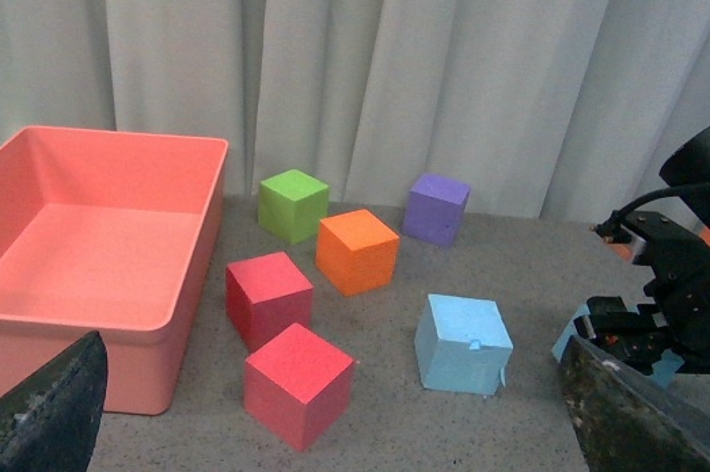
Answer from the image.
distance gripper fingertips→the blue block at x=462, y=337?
approx. 36.2 cm
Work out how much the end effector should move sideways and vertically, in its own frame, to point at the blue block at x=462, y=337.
13.7 cm to the right; 20.8 cm down
